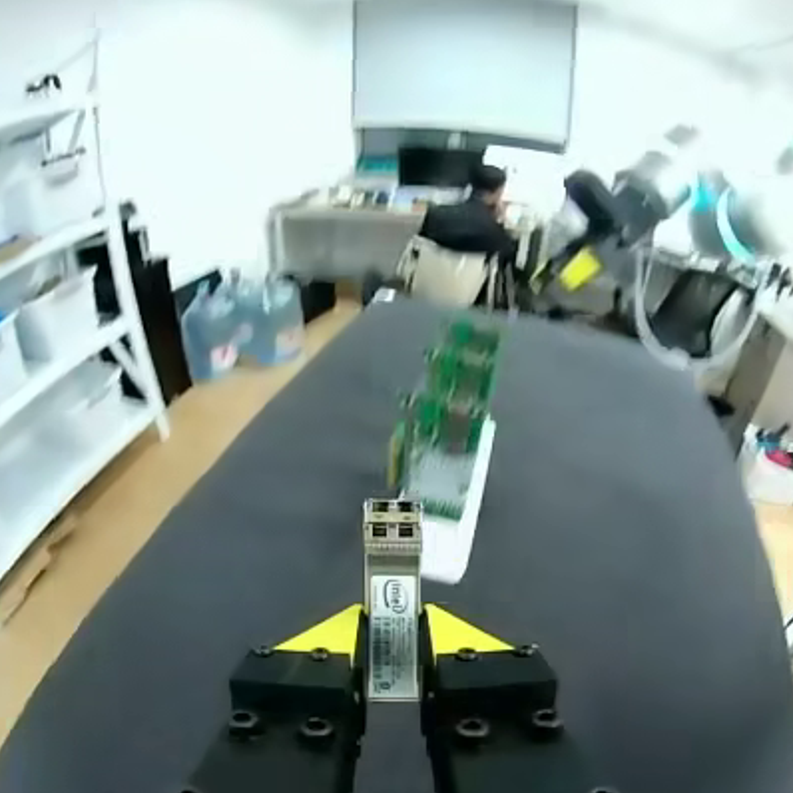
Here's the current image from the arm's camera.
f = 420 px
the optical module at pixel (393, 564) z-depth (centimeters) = 11.1
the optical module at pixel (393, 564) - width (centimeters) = 1.6
